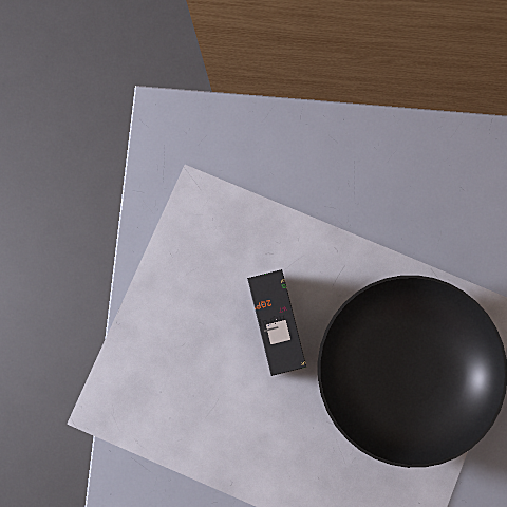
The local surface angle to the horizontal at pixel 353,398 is 34°.
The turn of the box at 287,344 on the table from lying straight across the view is 76°.
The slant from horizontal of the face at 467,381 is 34°.
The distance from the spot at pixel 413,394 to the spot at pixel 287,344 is 0.150 m.
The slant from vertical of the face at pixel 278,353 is 90°.
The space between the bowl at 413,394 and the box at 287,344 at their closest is 0.011 m.
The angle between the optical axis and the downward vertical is 9°.
